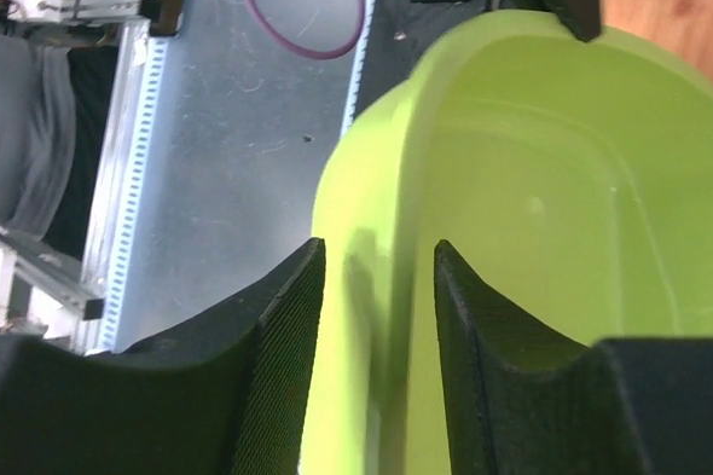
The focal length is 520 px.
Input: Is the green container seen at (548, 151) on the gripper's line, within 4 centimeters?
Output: No
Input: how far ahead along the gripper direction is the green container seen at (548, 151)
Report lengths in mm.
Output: About 90 millimeters
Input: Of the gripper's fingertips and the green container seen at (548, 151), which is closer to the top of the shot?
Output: The green container seen at (548, 151)
